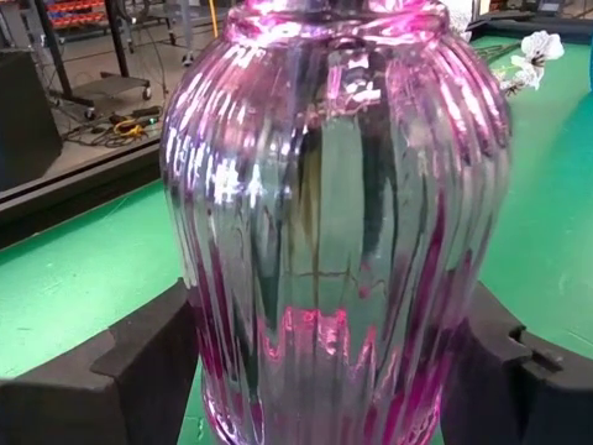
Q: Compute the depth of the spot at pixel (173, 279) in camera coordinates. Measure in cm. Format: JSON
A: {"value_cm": 16.1}
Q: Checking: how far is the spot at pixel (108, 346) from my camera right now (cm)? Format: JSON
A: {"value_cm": 6.5}
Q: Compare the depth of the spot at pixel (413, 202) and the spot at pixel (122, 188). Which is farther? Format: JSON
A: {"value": "spot at pixel (122, 188)"}
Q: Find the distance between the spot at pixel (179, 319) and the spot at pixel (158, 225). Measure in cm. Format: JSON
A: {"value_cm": 11.9}
